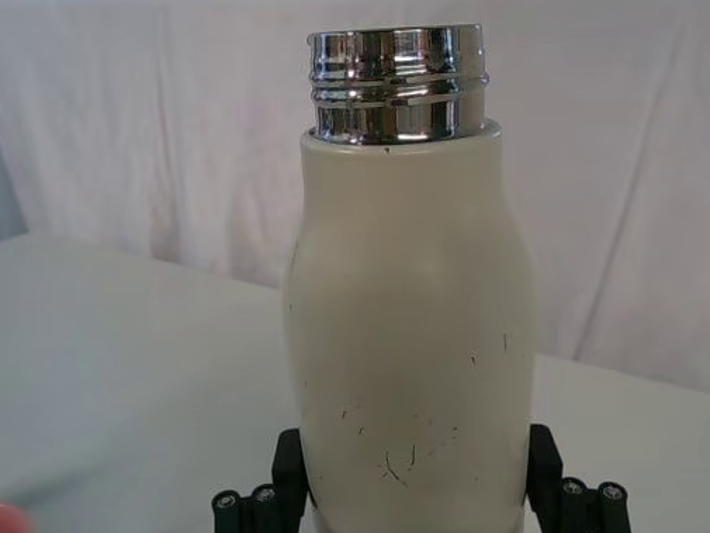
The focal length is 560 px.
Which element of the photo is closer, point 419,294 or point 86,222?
point 419,294

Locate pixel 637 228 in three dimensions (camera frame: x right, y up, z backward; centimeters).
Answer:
(24.1, 3.2, -45.5)

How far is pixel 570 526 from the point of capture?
13.9 centimetres

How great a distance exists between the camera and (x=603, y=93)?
0.436m

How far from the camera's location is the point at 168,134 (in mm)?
696

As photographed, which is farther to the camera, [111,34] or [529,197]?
[111,34]

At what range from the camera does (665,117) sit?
42.0cm

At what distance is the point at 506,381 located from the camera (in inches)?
5.24

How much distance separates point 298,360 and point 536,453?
0.074m

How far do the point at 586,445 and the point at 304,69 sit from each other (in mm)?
440

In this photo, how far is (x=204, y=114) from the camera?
0.660 metres

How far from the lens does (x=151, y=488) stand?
34.8cm

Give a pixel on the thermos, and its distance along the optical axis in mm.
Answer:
(412, 343), 121 mm

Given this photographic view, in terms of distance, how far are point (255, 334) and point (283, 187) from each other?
190mm

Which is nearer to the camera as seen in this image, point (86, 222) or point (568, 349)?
point (568, 349)

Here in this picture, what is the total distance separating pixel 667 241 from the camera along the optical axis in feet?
1.468

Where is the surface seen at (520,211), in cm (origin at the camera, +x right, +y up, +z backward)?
(15.3, 5.1, -50.1)

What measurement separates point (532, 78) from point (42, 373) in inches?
18.73
